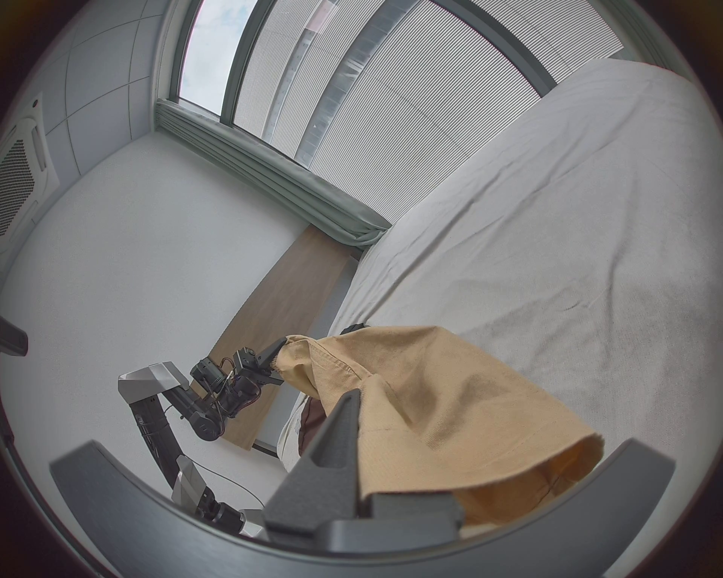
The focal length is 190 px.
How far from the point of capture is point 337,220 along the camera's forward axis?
133.6 centimetres

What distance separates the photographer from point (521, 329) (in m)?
0.238

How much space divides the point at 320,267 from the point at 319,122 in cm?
96.5

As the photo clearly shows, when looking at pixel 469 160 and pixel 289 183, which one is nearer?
pixel 469 160

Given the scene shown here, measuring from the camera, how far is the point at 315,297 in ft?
3.943

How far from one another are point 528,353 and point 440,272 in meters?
0.330

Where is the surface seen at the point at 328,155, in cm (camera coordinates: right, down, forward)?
(-22.0, -89.3, 114.0)

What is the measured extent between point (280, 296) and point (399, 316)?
2.577 feet

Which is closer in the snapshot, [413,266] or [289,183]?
[413,266]

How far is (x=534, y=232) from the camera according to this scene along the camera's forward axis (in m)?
0.291

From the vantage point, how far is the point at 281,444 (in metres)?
0.684

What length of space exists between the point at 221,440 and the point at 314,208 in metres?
1.478

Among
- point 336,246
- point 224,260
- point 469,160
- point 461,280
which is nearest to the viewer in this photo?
point 461,280

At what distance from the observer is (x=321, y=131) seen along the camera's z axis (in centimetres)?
102.6

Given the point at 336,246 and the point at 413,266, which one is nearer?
the point at 413,266

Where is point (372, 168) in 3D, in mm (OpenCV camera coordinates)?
(72, -780, 1137)

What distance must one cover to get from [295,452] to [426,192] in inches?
59.55

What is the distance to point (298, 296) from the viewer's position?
3.762 feet

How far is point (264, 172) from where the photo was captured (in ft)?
3.871

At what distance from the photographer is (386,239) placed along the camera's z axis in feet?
3.972

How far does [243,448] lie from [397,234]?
1.356 metres

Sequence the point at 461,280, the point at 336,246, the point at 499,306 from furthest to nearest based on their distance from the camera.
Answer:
the point at 336,246 → the point at 461,280 → the point at 499,306

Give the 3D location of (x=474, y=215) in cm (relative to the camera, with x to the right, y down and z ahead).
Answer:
(33.6, -22.1, 51.1)
